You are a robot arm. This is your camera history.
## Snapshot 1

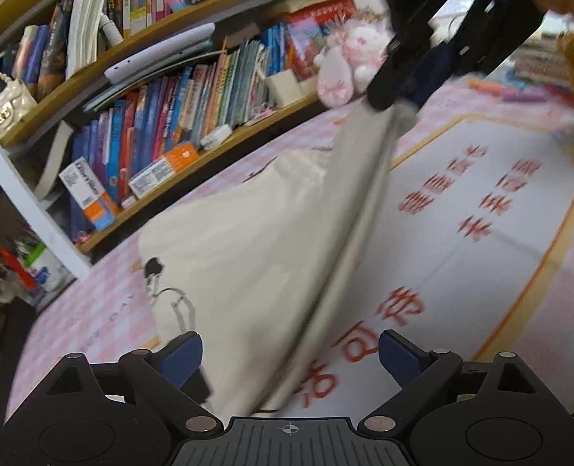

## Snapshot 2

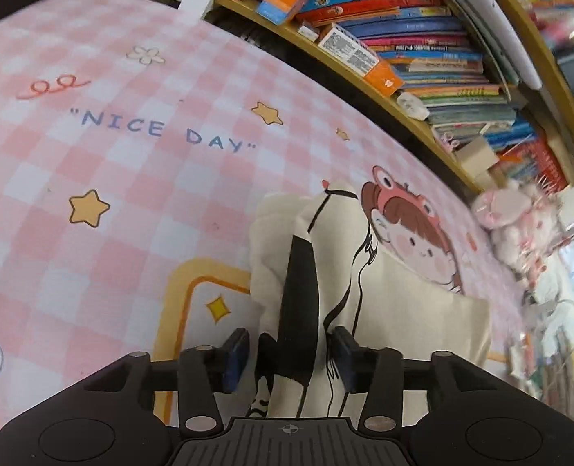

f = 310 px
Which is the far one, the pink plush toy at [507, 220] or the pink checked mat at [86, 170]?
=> The pink plush toy.
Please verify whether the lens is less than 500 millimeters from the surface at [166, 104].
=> Yes.
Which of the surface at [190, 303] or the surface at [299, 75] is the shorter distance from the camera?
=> The surface at [190, 303].
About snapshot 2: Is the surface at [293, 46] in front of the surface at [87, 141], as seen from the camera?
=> No.
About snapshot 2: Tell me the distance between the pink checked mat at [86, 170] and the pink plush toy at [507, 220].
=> About 649 millimeters.
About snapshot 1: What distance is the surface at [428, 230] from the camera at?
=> About 218 millimeters.
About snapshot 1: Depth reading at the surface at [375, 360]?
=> About 156 millimeters.
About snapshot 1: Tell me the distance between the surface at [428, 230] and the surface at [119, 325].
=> About 332 millimeters.
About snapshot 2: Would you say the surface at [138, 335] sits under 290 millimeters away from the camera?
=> Yes.
